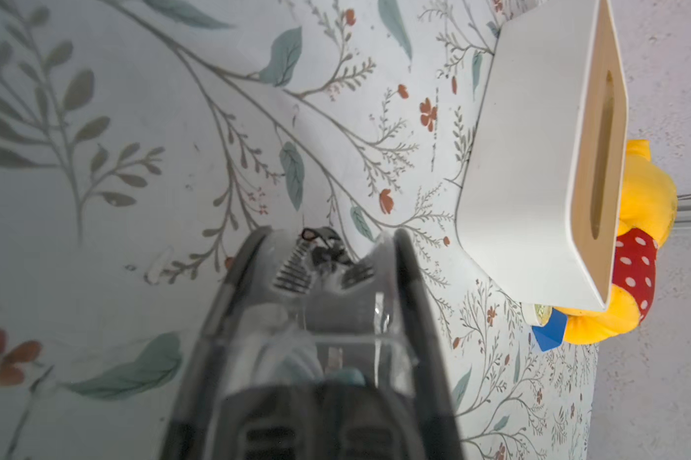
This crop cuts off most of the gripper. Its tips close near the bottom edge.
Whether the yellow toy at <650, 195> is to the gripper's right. Yep.
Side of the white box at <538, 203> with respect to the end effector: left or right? Right.
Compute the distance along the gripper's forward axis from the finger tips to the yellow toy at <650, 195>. ~247mm.
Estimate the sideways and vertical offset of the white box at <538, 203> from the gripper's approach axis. Right 100mm, up 36mm.
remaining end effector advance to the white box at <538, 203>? ~104mm.
